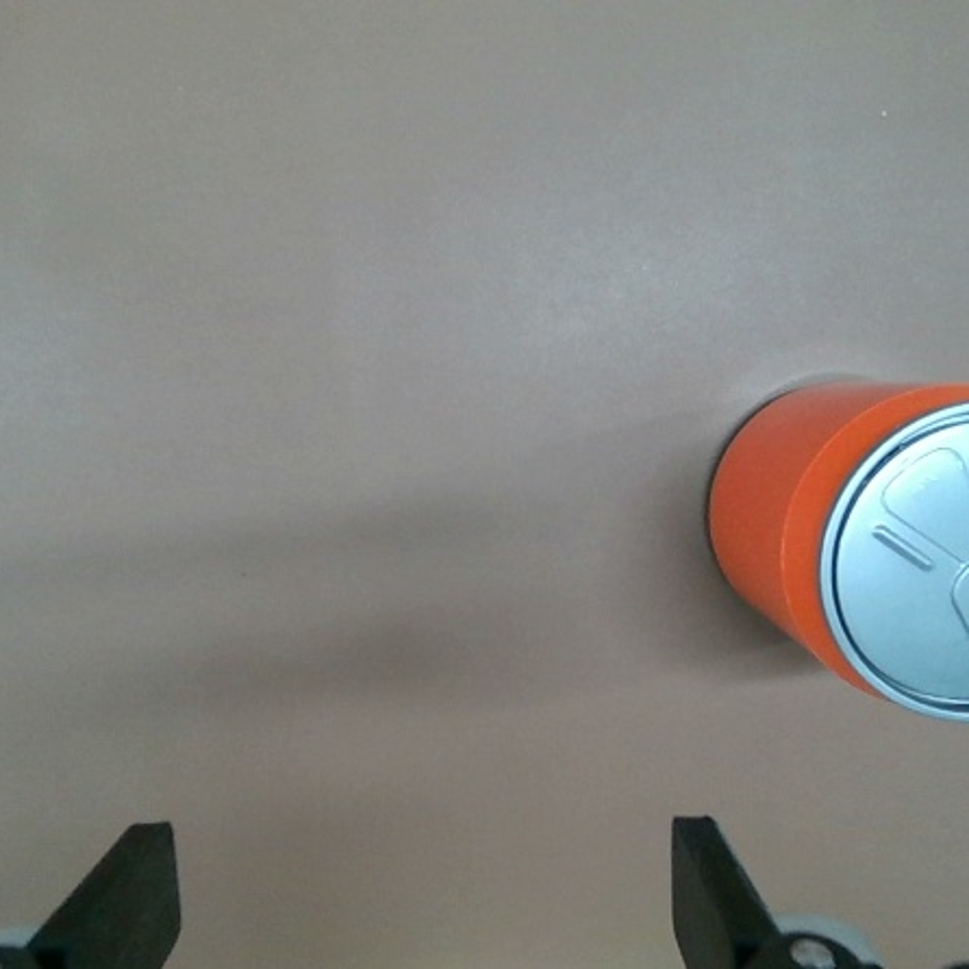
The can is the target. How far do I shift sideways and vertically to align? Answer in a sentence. Lining the jaws up with the can requires a translation of 0.246 m right and 0.023 m up.
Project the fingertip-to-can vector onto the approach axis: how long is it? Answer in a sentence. The forward distance from the fingertips along the tool axis to the can is 0.258 m.
